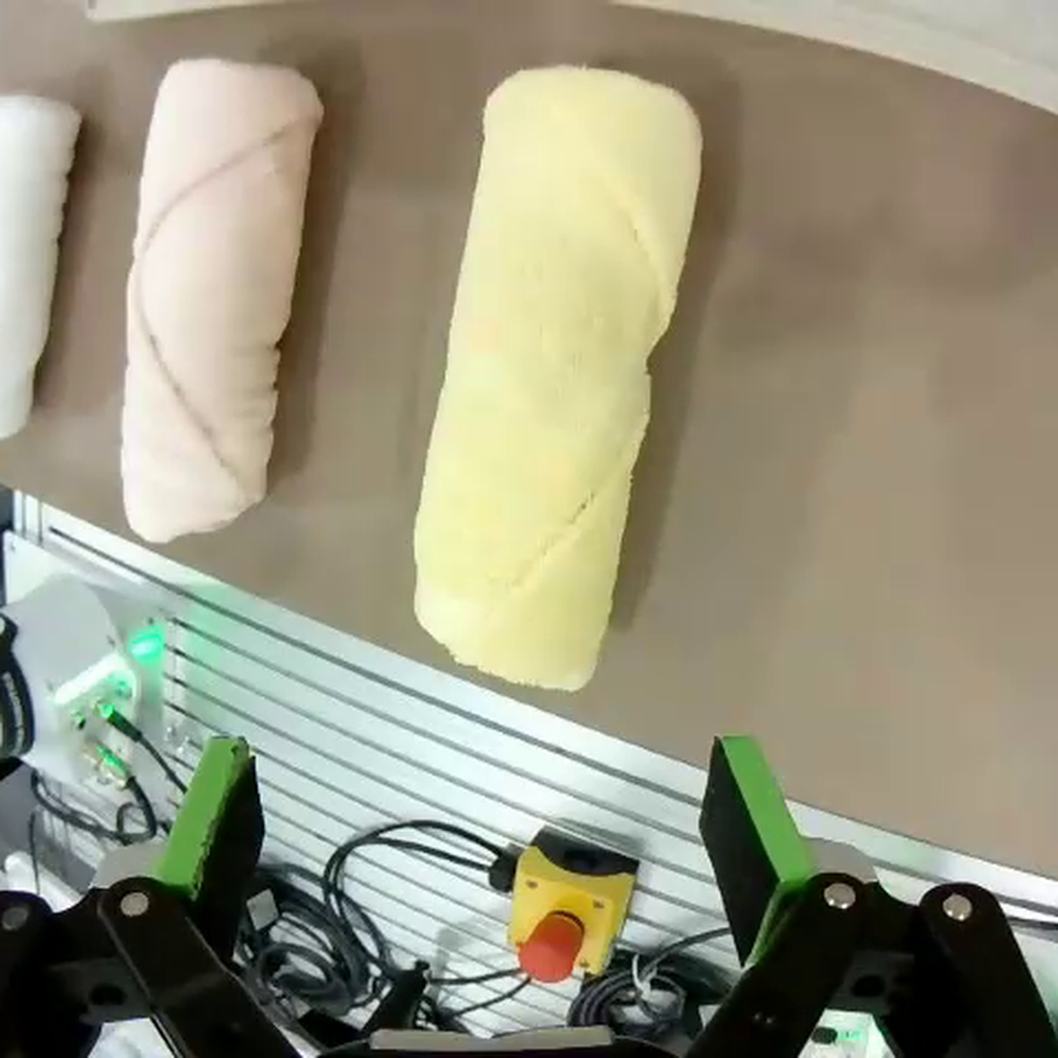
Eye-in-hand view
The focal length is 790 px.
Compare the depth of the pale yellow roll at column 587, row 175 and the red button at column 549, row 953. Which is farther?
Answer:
red button
